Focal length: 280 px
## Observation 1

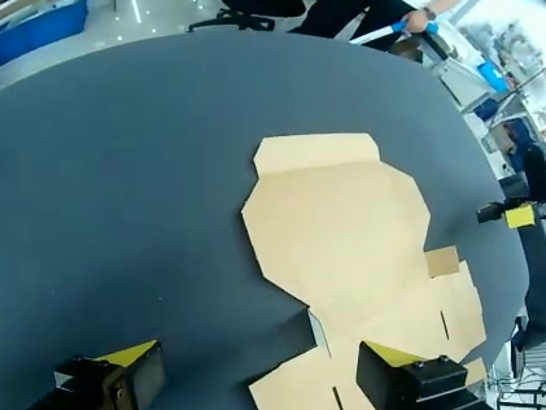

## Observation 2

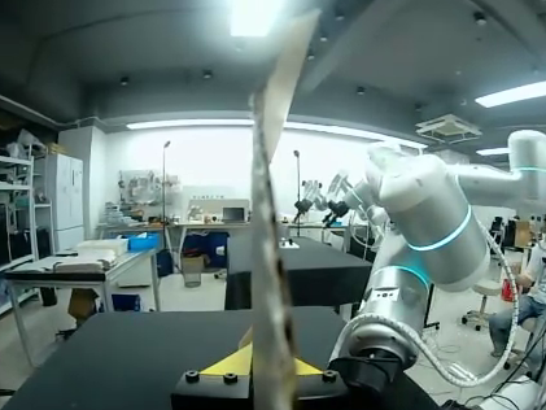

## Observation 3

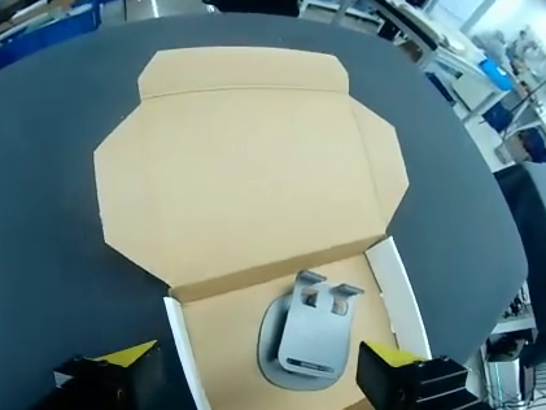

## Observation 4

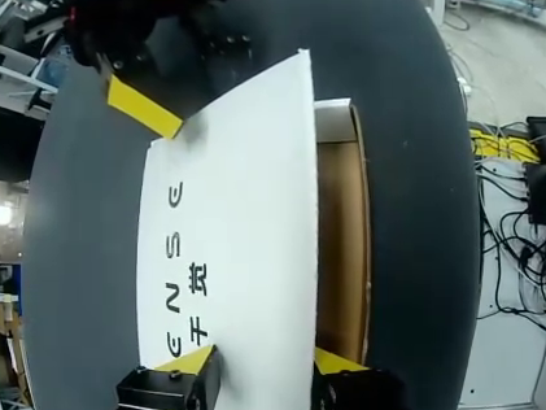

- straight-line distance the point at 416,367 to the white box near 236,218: 0.138 metres.
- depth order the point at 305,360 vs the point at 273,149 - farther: The point at 273,149.
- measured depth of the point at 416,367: 0.127 metres.
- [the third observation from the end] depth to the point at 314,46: 3.199 metres.
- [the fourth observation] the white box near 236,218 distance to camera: 0.115 metres.
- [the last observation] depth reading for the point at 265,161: 0.109 metres.
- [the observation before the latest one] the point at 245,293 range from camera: 0.220 metres.
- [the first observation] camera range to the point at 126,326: 0.184 metres.
